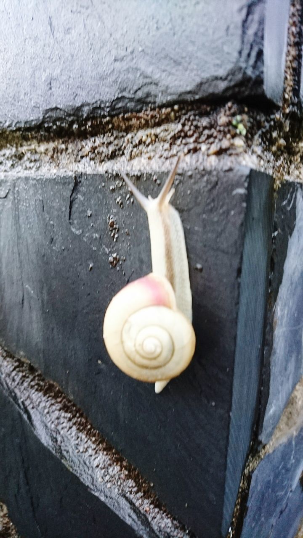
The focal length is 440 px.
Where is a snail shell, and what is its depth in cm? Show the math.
Position in the image: (148, 330)
Edges: (135, 280), (161, 379)
Span in the image = √((161 − 135)² + (379 − 280)²) = 102 px
Physical span ≈ 2.0 cm
Distance = focal length × physical span / span in the image = 440 × 2.0 / 102 = 8.6 cm
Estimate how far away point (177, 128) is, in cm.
8.4
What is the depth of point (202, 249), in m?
0.082
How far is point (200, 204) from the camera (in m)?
0.080
